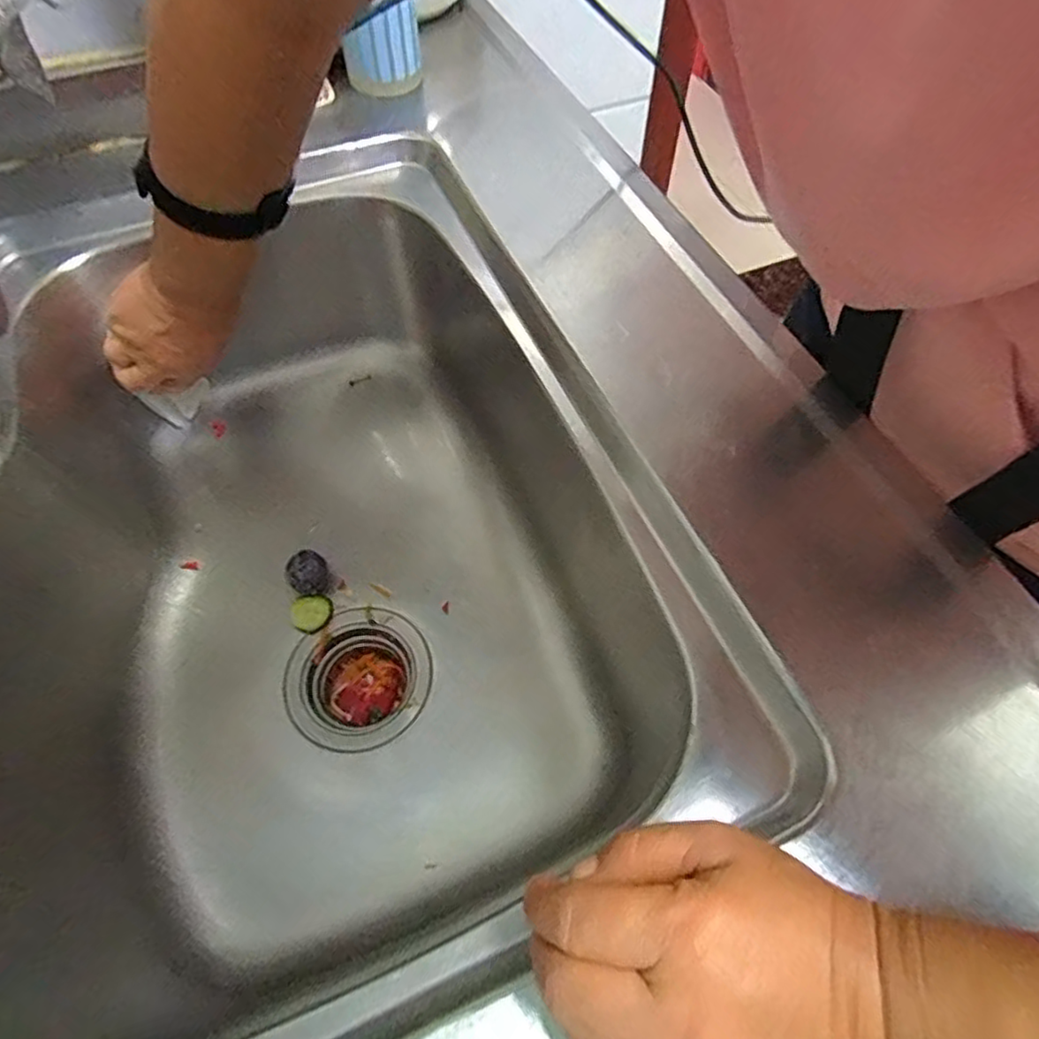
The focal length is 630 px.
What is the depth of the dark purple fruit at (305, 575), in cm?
51.0
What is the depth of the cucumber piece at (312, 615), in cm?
51.0
